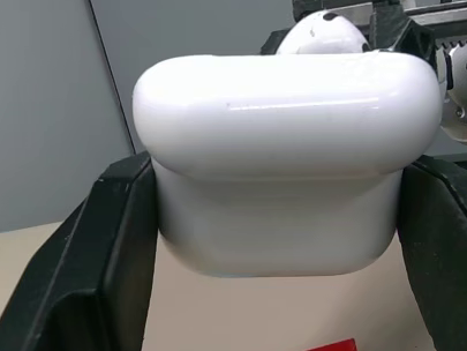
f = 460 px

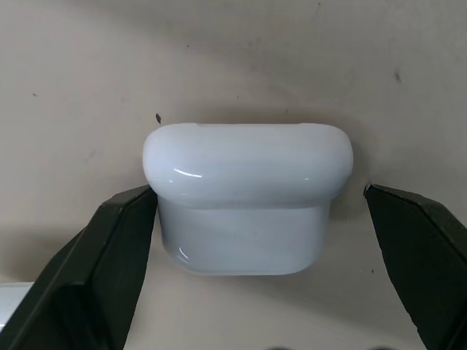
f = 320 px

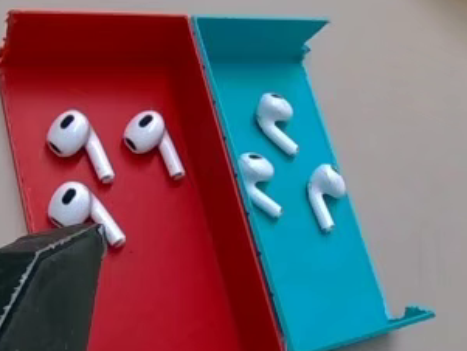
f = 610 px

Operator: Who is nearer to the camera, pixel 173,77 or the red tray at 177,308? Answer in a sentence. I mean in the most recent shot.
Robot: Of pixel 173,77 and the red tray at 177,308, the lower depth value goes to the red tray at 177,308.
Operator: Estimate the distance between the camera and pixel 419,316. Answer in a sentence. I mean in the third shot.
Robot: Relative to the camera, pixel 419,316 sits at a depth of 248 millimetres.
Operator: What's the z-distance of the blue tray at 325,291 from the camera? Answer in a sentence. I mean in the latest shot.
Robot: The estimated depth of the blue tray at 325,291 from the camera is 263 millimetres.
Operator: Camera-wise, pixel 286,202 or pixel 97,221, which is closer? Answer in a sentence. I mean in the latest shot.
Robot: Out of pixel 286,202 and pixel 97,221, closest to the camera is pixel 97,221.
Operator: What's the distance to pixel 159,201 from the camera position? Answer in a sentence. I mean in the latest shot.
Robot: From the look of it, pixel 159,201 is 253 millimetres from the camera.
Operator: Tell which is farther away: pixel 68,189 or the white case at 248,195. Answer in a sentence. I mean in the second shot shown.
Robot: Of pixel 68,189 and the white case at 248,195, the one with the larger depth is pixel 68,189.
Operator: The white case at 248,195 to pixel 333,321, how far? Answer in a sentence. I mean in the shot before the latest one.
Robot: The white case at 248,195 and pixel 333,321 sit about 63 millimetres from each other.
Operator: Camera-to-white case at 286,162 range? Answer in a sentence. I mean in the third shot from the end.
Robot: The distance from the camera to the white case at 286,162 is 74 millimetres.
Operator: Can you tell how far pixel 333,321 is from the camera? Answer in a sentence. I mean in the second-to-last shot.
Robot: The distance between the lens and pixel 333,321 is 106 millimetres.
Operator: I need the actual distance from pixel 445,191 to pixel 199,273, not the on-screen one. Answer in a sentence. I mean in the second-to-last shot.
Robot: Measured point to point, pixel 445,191 and pixel 199,273 are 81 millimetres apart.
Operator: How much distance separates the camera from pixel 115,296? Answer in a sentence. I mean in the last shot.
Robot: Pixel 115,296 has a depth from the camera of 230 millimetres.
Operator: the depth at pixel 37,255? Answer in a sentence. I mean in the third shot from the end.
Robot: From where the picture was taken, pixel 37,255 is about 66 millimetres away.
